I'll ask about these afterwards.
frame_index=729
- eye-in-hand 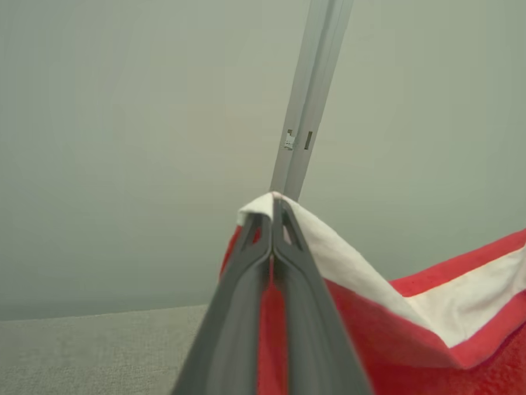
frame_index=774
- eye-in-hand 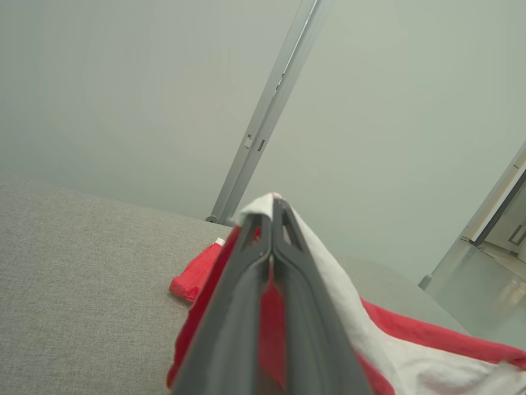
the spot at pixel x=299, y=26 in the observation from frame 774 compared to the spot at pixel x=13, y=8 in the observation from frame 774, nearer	The spot at pixel x=13, y=8 in the observation from frame 774.
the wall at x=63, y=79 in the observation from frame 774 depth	550 mm.
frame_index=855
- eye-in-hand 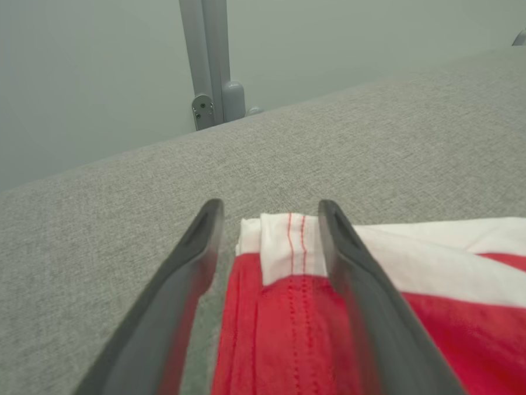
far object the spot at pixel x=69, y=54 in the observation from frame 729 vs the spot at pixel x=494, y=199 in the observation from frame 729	The spot at pixel x=494, y=199 in the observation from frame 729.
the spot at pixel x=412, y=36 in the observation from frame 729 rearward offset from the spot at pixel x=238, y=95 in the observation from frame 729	71 mm.
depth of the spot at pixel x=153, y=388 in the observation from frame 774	226 mm.
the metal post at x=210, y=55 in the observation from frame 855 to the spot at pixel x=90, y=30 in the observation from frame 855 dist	155 mm.
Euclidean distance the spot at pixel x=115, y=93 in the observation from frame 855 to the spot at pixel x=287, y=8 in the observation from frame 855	286 mm.
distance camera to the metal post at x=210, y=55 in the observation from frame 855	409 mm.
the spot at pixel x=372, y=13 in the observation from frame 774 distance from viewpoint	696 mm.
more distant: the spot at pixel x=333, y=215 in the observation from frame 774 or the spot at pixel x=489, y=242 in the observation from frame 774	The spot at pixel x=489, y=242 in the observation from frame 774.
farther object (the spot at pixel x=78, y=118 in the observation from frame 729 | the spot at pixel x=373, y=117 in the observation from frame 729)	The spot at pixel x=373, y=117 in the observation from frame 729.
